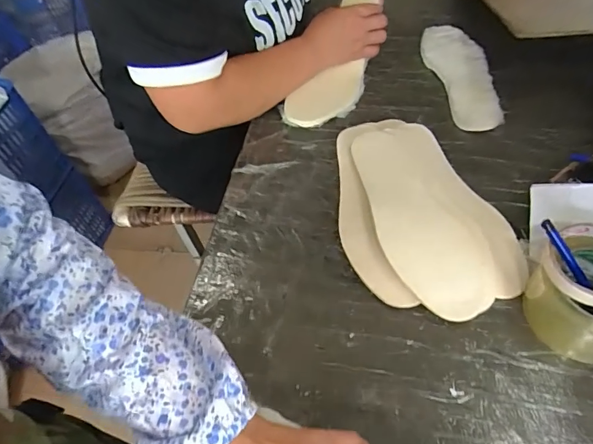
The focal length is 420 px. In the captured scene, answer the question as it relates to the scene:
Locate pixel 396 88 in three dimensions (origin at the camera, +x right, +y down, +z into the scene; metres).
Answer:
(0.164, -0.217, 0.680)

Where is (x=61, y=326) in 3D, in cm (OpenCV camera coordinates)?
(-14.8, 6.6, 27.7)

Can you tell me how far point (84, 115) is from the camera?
146.3 centimetres

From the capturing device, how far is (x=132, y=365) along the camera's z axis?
0.283 metres

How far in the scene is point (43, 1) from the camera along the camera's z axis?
1.632 m

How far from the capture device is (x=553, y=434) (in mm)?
356

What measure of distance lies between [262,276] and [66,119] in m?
1.252

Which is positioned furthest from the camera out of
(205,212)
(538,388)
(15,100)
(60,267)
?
(15,100)

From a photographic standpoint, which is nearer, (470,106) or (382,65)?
(470,106)

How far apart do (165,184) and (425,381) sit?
1.867 ft

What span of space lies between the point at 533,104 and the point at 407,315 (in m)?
0.439

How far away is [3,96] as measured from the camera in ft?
3.586

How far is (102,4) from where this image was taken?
51.7cm

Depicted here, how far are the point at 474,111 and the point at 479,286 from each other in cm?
30.6

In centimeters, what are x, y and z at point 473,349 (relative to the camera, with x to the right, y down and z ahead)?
(17.7, 12.7, 41.1)

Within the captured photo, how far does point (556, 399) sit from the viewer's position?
37.1 centimetres

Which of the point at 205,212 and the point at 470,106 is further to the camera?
the point at 205,212

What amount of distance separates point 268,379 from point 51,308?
0.211 meters

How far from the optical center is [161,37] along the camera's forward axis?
0.513 metres

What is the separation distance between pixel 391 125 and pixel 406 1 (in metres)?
0.381

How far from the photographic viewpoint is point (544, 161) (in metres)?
0.540

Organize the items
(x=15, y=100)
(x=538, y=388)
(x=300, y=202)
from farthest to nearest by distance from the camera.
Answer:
(x=15, y=100) > (x=300, y=202) > (x=538, y=388)
